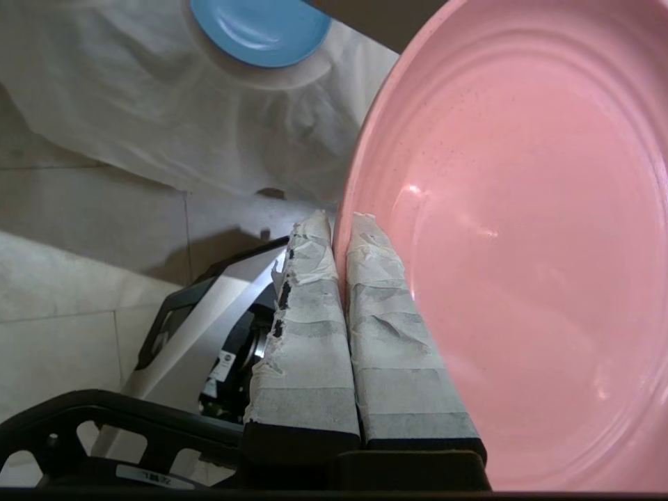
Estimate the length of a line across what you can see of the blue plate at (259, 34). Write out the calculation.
Real span ≈ 15.9 cm
Endpoints: (205, 34), (326, 34)
Span in pixels = 326 - 205 = 121 px
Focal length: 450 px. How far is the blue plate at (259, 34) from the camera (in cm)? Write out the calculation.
Depth = focal length · real span / span in pixels = 450 · 15.9 / 121 = 59.1 cm
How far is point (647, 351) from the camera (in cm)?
18.4
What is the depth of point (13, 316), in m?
0.97
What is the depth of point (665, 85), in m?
0.17
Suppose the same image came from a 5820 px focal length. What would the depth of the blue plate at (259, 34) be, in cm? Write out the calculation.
Depth = focal length · real span / span in pixels = 5820 · 15.9 / 121 = 764.8 cm
